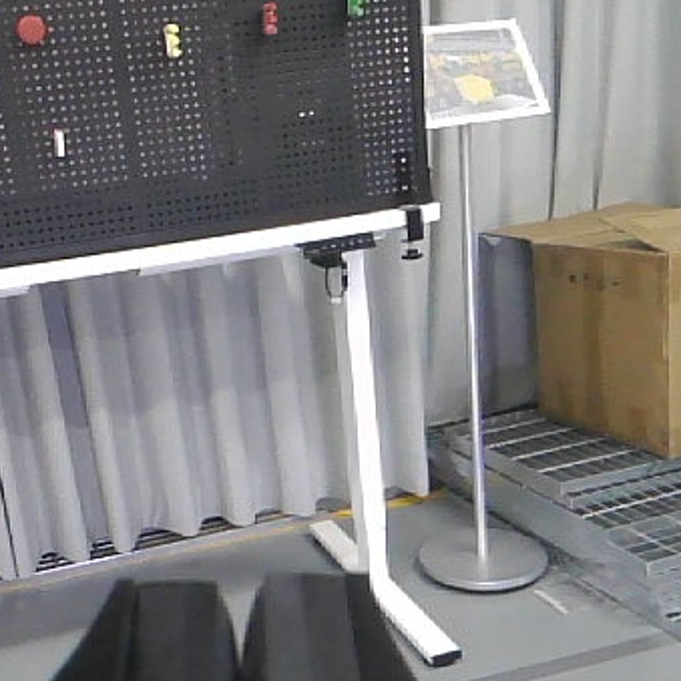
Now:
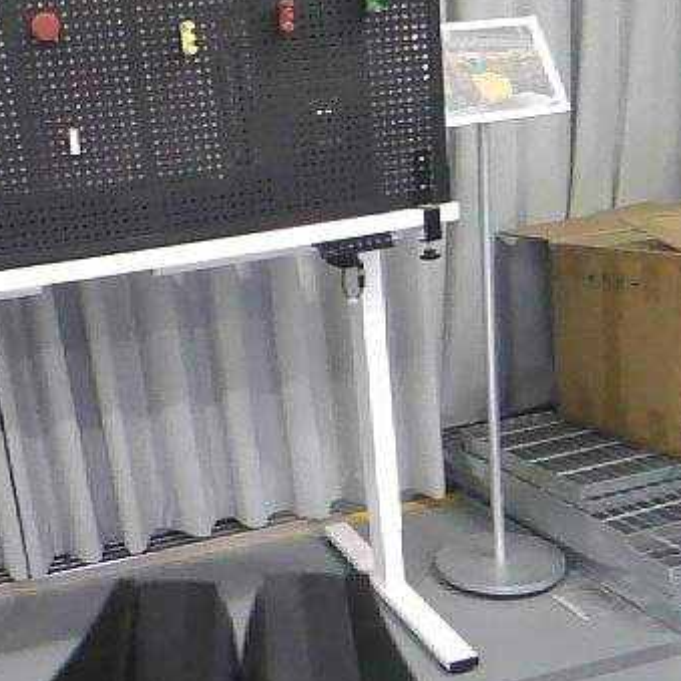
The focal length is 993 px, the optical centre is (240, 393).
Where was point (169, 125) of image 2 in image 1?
[154, 127]
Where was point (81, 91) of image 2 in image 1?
[66, 93]
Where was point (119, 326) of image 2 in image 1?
[107, 326]
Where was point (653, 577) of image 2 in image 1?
[632, 572]
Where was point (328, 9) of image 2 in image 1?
[310, 12]
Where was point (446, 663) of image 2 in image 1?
[429, 657]
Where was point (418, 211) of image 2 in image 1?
[400, 212]
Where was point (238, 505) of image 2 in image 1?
[225, 503]
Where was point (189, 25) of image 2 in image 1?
[173, 28]
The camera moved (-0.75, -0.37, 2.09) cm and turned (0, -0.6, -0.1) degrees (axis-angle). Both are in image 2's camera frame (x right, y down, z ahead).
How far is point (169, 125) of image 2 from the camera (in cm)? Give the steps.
Match in image 1: (154, 127)
Lens distortion: small
With the camera's turn undone = (154, 127) rotated by (0, 0.6, 0.1) degrees = (165, 127)
Parallax in x = 165 - 169 = -4 px, too small to triangulate
Estimated depth ~ 152.5 cm
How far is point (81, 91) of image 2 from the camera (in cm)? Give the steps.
Match in image 1: (66, 93)
Lens distortion: small
With the camera's turn undone = (66, 93) rotated by (0, 0.6, 0.1) degrees = (77, 93)
Parallax in x = 77 - 81 = -4 px, too small to triangulate
Estimated depth ~ 147.7 cm
